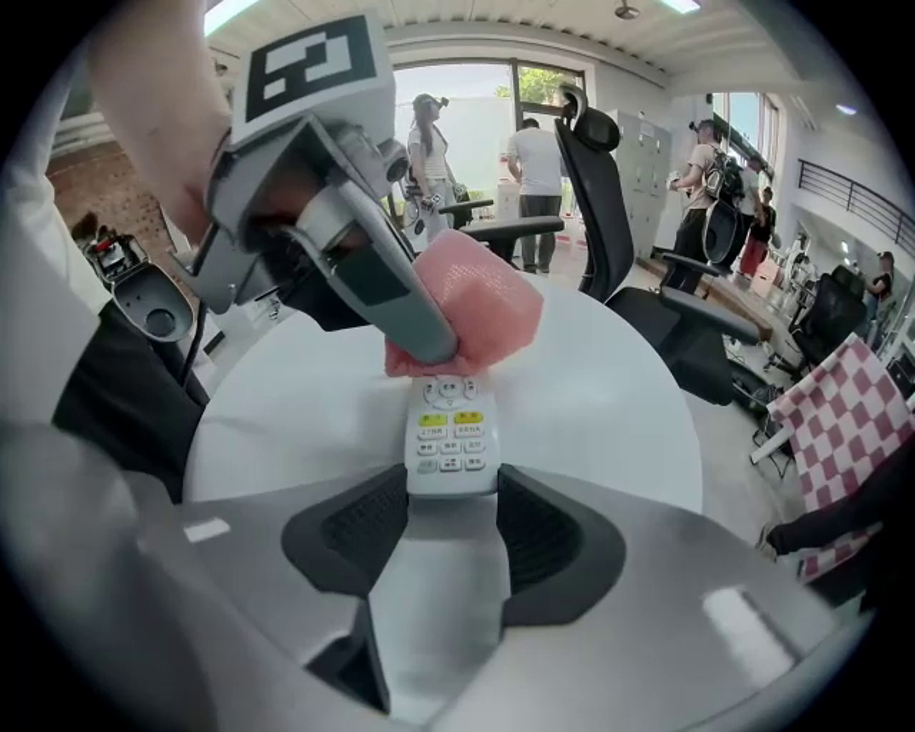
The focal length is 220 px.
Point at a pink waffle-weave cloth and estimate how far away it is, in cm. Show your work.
Position in the image: (479, 319)
Edges: (448, 373), (492, 252)
Span in pixels = √((492 − 448)² + (373 − 252)²) = 129 px
Actual span ≈ 7.3 cm
Distance = focal length × actual span ÷ span in pixels = 220 × 7.3 ÷ 129 = 12.4 cm
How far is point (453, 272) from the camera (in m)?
0.108
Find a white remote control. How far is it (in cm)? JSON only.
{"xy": [449, 439], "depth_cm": 10.4}
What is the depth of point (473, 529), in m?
0.103
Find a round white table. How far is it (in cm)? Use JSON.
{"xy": [601, 395], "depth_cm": 15.8}
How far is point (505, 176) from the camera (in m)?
1.917
